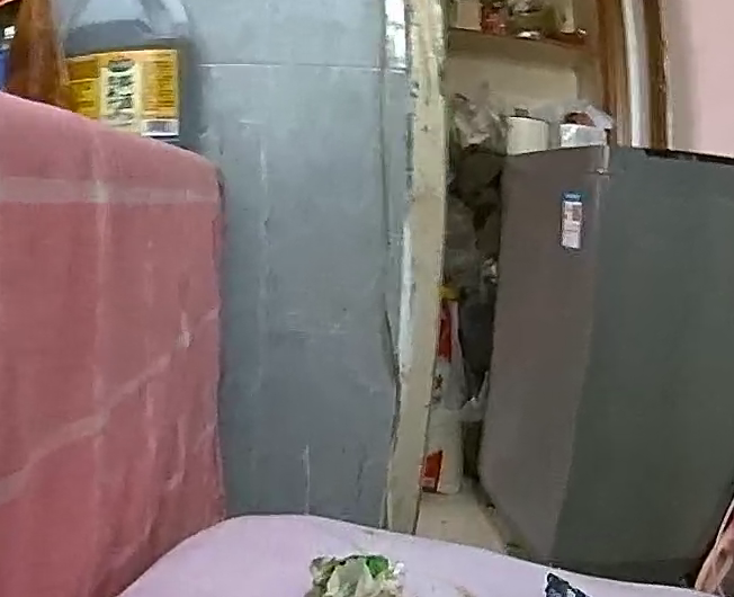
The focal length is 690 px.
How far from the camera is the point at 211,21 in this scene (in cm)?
71.2

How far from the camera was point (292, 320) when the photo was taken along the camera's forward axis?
0.760 meters

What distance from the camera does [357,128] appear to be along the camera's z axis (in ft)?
2.443

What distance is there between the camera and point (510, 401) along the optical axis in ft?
4.894

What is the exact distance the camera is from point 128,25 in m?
0.638

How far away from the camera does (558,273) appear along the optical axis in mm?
1289

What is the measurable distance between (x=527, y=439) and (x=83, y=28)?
1125 mm

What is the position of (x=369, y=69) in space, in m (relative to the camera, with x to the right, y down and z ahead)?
(0.015, -0.252, 0.739)

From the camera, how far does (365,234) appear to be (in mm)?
760

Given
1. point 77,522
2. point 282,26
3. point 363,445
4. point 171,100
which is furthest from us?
point 363,445

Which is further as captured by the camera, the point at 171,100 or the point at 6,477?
the point at 171,100

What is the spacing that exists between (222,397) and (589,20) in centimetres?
183.3

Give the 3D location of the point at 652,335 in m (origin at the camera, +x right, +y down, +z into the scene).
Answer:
(0.523, 0.041, 1.183)

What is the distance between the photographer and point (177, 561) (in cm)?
33.4

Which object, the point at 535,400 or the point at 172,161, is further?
the point at 535,400

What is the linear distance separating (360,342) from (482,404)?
38.74 inches

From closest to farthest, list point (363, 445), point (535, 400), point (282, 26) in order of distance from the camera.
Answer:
1. point (282, 26)
2. point (363, 445)
3. point (535, 400)

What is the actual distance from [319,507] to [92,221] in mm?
580

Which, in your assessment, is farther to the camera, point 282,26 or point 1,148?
point 282,26

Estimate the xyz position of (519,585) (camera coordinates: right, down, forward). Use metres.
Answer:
(0.099, 0.164, 0.386)

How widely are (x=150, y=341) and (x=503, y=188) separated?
1.286 metres

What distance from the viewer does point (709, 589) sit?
3.862 ft

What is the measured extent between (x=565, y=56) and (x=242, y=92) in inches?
64.57
